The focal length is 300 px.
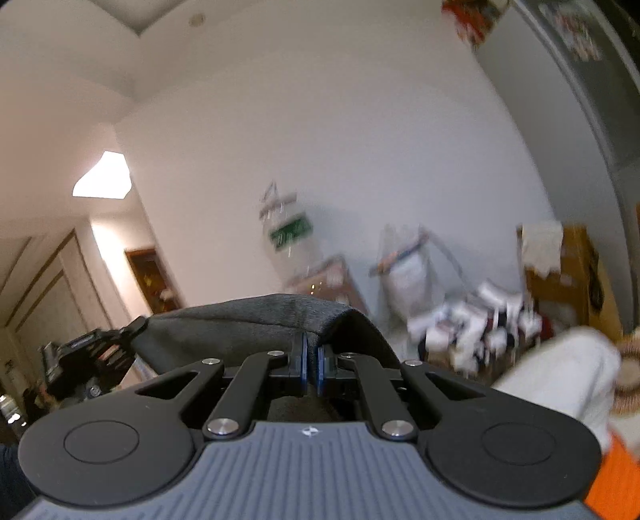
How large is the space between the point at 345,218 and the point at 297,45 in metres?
0.91

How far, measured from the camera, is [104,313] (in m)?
2.59

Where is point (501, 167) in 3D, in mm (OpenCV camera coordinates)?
(868, -465, 1111)

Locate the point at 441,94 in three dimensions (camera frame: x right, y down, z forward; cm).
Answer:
(59.3, -80.3, 110.4)

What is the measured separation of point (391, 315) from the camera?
47.95 inches

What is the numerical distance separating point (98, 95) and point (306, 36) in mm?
1145

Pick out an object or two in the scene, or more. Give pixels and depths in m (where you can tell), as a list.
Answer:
- green label (290,236): 1.109 m
- white cushion (560,372)
- grey garment (256,320)

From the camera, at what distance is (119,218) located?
290.5 centimetres

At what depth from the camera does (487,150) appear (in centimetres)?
111.1

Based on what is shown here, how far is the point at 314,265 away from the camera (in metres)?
1.16

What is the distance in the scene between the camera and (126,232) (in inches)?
115.99

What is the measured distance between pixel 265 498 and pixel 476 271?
4.512 ft

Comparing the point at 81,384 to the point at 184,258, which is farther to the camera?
the point at 184,258

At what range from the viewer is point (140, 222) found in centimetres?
294.5

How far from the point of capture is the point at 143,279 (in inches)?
118.75

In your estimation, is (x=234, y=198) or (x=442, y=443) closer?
(x=442, y=443)

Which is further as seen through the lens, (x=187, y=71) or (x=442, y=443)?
(x=187, y=71)

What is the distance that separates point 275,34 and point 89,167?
66.96 inches
